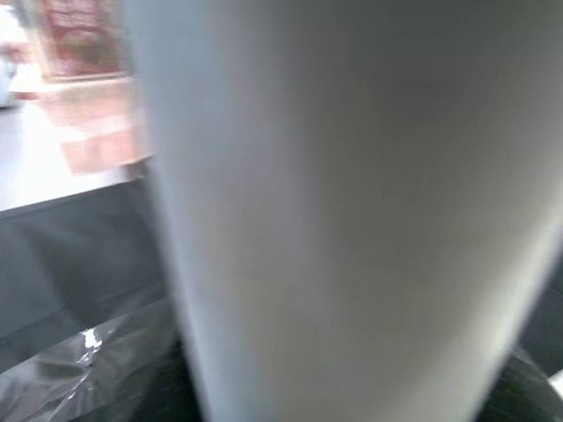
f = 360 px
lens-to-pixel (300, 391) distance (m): 0.063
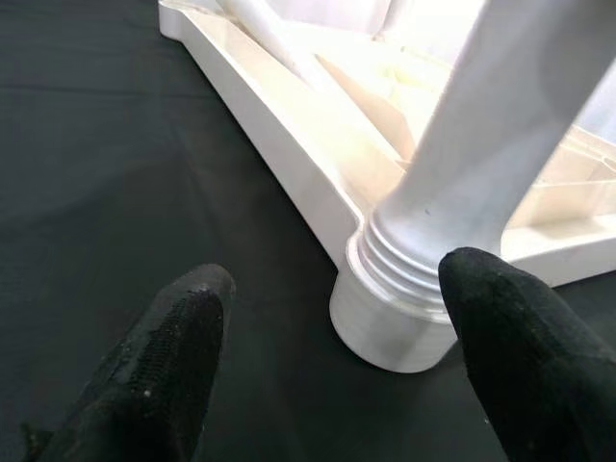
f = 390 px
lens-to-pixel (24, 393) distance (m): 0.142
